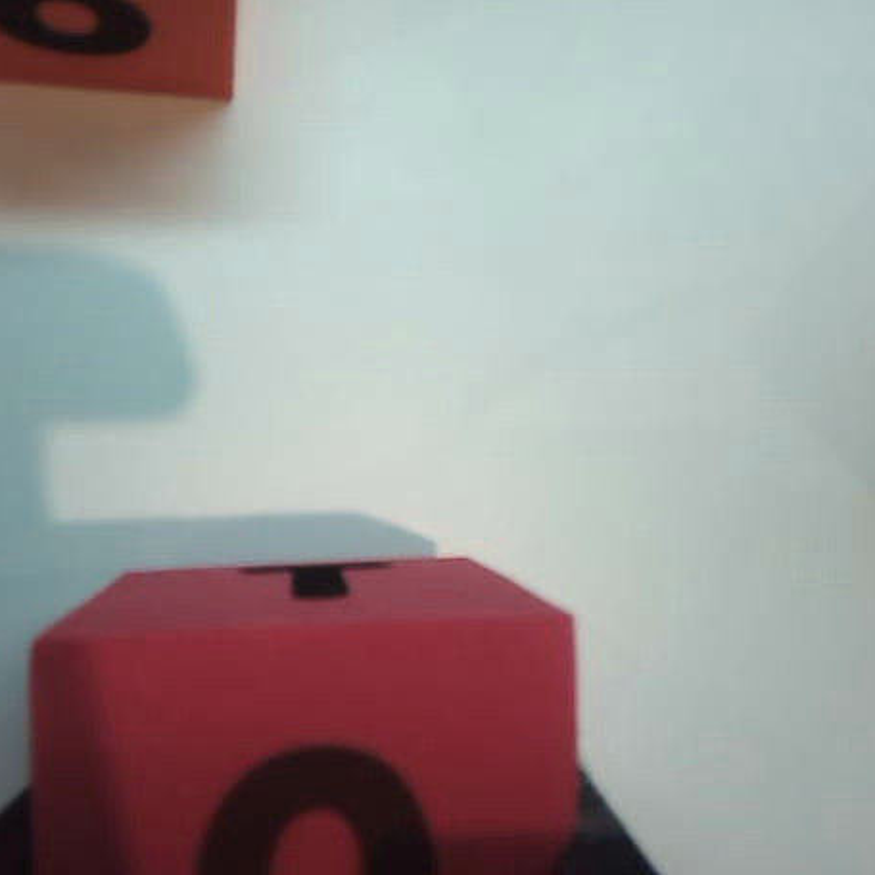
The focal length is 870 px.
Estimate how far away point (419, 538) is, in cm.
14.4
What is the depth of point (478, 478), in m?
0.15
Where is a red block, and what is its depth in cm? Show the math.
Position in the image: (321, 720)
Endpoints: (33, 716), (572, 716)
Size in the image = 572 - 33 = 539 px
Actual size ~ 4.8 cm
Depth = focal length * actual size / size in the image = 870 * 4.8 / 539 = 7.7 cm
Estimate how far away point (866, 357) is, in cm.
16.4
